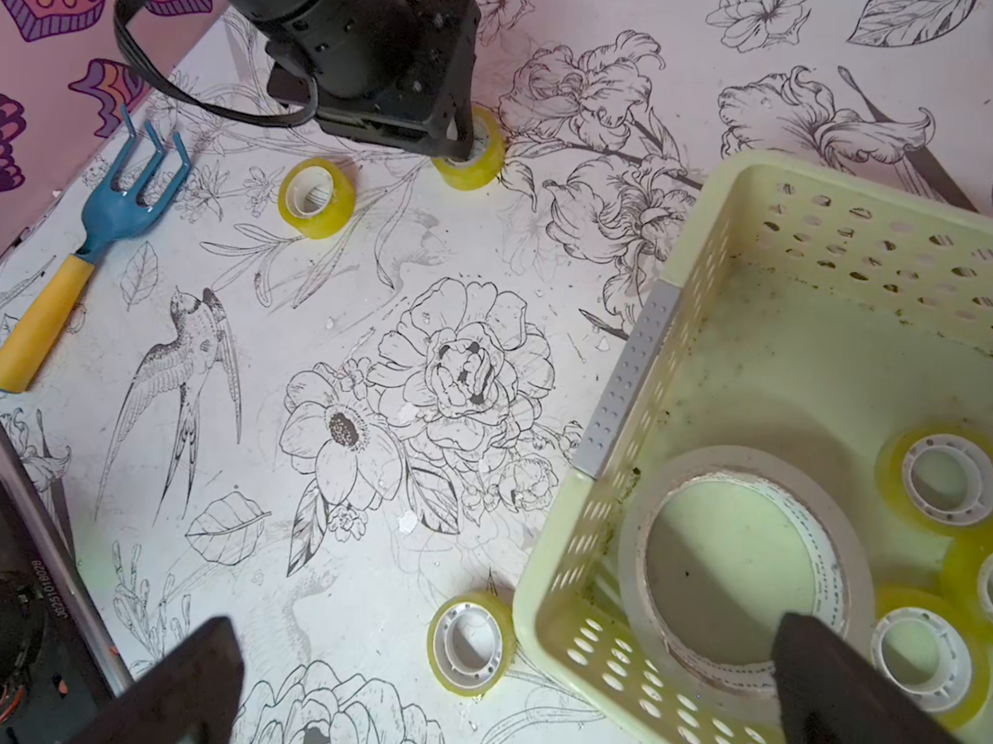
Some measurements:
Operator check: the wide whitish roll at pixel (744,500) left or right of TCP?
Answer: Right.
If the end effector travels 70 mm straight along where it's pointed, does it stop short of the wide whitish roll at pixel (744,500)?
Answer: Yes.
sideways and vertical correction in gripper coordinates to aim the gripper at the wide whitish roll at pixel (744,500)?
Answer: Right by 114 mm and down by 102 mm.
